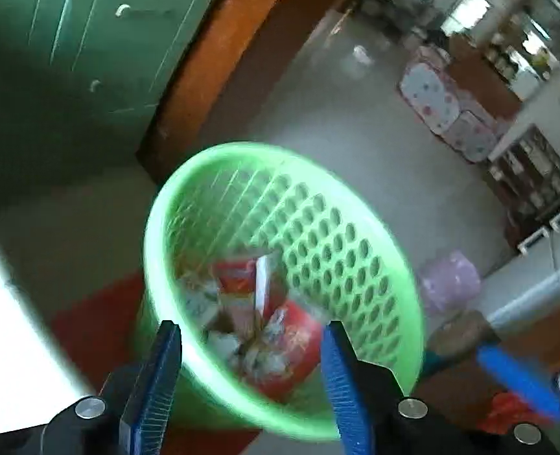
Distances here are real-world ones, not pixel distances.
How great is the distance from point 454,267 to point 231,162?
62.71 inches

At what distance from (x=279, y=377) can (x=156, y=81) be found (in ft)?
2.87

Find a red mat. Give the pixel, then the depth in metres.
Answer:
(100, 312), 0.443 metres

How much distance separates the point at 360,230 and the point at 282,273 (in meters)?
0.12

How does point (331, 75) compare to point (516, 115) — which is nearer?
point (331, 75)

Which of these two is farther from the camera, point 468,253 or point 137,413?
point 468,253

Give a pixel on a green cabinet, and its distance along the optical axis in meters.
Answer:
[67,39], 0.647 meters

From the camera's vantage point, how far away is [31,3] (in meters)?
0.51

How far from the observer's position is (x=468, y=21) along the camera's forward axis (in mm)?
3994

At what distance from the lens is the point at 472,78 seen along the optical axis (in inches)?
159.42

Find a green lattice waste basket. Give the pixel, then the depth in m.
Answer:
(339, 234), 0.440 m

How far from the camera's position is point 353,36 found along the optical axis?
4.12 meters

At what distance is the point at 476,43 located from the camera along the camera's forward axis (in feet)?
13.26

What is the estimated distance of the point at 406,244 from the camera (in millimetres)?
2006

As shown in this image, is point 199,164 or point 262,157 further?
point 262,157

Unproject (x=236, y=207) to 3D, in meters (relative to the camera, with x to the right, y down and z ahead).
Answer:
(-0.046, -0.021, 0.417)

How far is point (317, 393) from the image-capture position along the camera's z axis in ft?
1.26

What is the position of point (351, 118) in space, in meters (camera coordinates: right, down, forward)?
(0.482, -0.719, 2.570)

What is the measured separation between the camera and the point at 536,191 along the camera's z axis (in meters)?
3.46

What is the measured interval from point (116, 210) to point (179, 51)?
1.679 feet
